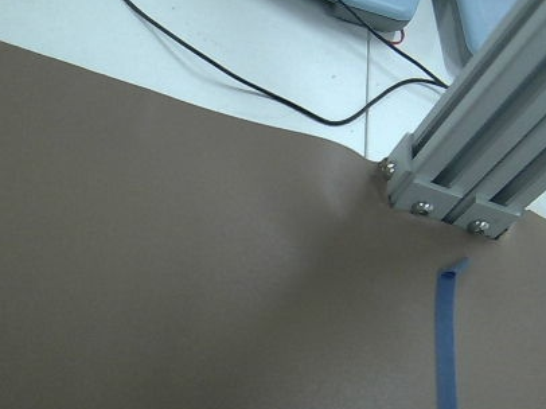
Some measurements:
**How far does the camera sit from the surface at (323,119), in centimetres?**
Roughly 50.7 centimetres from the viewpoint.

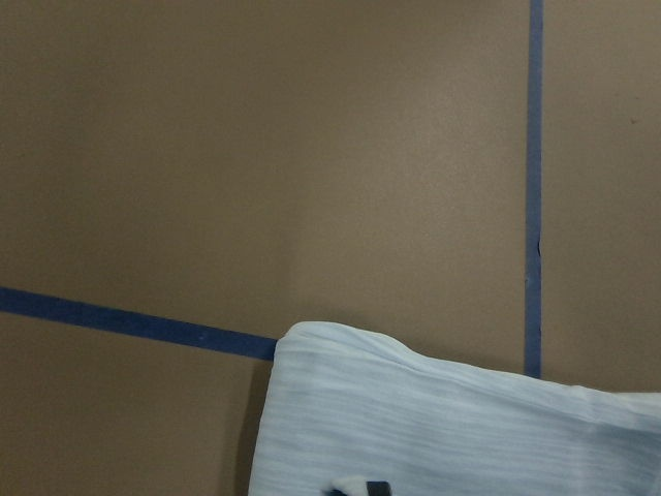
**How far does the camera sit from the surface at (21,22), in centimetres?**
Roughly 23.4 centimetres from the viewpoint.

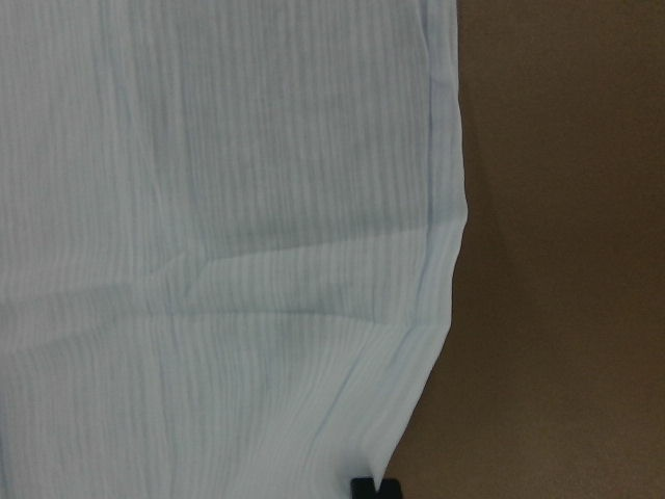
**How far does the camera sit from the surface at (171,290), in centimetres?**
Roughly 24.2 centimetres from the viewpoint.

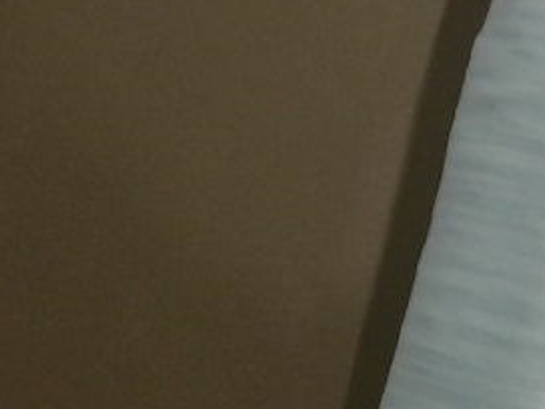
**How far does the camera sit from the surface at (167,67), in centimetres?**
Roughly 17.1 centimetres from the viewpoint.

